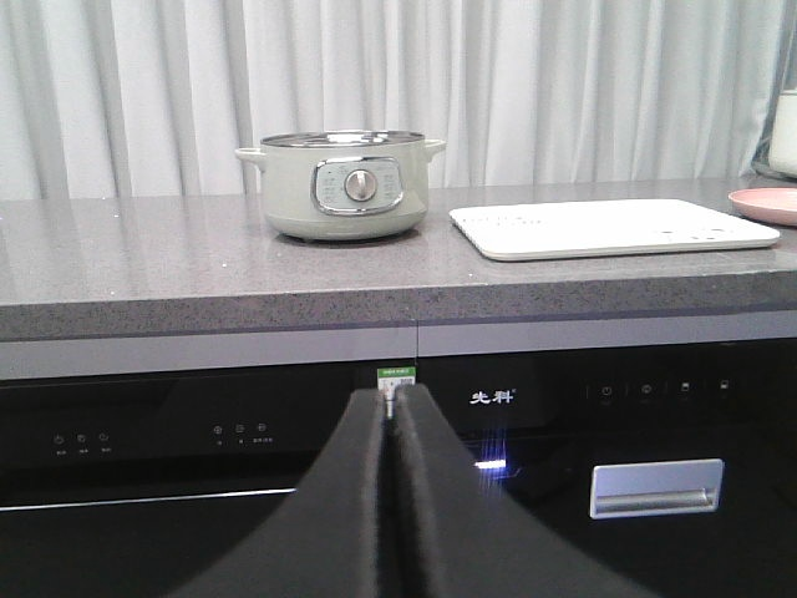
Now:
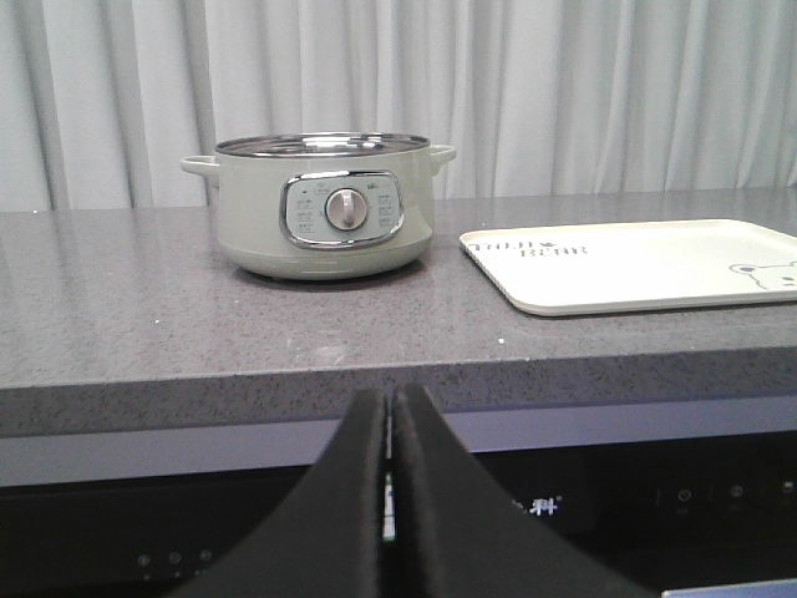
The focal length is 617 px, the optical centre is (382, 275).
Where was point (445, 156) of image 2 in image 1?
[437, 147]
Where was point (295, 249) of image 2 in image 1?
[322, 216]
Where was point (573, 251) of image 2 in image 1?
[537, 222]
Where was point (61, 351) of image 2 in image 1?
[162, 281]
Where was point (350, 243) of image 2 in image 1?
[363, 211]
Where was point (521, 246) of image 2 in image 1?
[498, 219]
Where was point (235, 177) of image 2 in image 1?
[278, 163]
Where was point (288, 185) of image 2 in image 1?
[317, 167]
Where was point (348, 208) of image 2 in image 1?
[361, 184]
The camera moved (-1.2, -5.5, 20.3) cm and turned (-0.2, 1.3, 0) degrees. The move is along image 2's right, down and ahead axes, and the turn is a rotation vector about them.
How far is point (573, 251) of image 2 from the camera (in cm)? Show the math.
In image 1: (537, 222)
Lens distortion: small
Corrected for the turn = (537, 222) rotated by (0.2, -1.3, 0) degrees = (522, 220)
Shift in x = 522 - 573 = -51 px
Pixels from centre = 522 - 382 = 140 px
Depth = (focal length * move right - pixels from centre * move ahead) / shift = (617 * (-1.2) - 140 * 20.3) / (-51) = (-740.4 - 2842) / (-51) = -3582.4 / (-51) = 70.2 cm
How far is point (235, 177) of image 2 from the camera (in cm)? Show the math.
In image 1: (278, 163)
Lens distortion: small
Corrected for the turn = (278, 163) rotated by (0.2, -1.3, 0) degrees = (263, 160)
Shift in x = 263 - 235 = 28 px
Pixels from centre = 263 - 382 = -119 px
Depth = (focal length * move right - pixels from centre * move ahead) / shift = (617 * (-1.2) - (-119) * 20.3) / 28 = (-740.4 - (-2415.7)) / 28 = 1675.3 / 28 = 59.8 cm
